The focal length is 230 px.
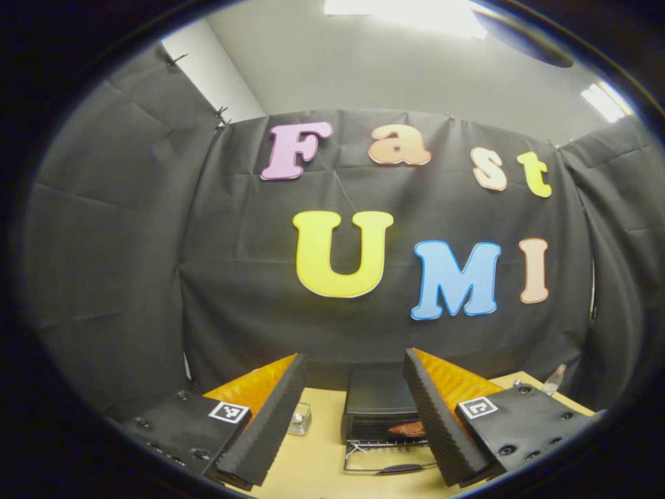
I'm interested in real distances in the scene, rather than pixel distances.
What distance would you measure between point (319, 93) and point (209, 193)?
182.1 cm

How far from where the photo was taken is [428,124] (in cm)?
81.6

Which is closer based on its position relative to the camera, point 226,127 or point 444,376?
point 444,376

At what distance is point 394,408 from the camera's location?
35.5cm

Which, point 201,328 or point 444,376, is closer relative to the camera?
point 444,376

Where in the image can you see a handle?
[393, 469]

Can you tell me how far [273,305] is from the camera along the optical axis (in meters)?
0.74

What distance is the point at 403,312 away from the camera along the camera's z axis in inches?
27.07

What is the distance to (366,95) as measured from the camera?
1.69 metres

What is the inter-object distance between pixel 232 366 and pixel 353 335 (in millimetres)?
543

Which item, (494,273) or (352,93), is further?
(352,93)

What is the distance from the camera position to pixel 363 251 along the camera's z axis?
0.73 meters

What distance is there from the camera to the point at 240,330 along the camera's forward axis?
745 millimetres

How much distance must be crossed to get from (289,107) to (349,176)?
6.533 ft

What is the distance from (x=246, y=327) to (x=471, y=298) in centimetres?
83.4

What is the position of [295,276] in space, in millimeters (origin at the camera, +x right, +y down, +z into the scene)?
(-127, 103, 744)

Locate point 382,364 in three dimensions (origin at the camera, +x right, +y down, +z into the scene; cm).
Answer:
(17.2, 46.2, 67.5)

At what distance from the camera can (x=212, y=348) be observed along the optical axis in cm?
74.0
